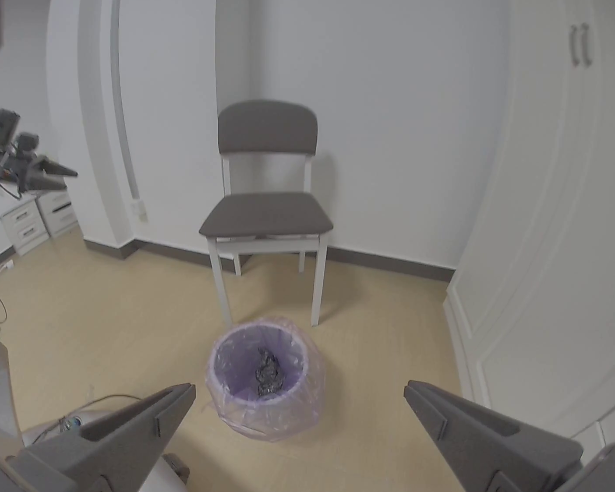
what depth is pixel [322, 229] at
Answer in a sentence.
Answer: The depth of pixel [322, 229] is 64.4 centimetres.
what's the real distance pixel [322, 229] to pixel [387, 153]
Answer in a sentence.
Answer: The vector from pixel [322, 229] to pixel [387, 153] has a length of 58.7 centimetres.
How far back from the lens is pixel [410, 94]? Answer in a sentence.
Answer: The camera's distance to pixel [410, 94] comes out to 82.9 centimetres.
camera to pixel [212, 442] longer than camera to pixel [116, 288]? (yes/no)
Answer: no
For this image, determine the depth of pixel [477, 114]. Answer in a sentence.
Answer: From the viewpoint of this photo, pixel [477, 114] is 77.5 centimetres away.
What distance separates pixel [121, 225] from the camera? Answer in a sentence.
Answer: Relative to the camera, pixel [121, 225] sits at a depth of 116.8 centimetres.
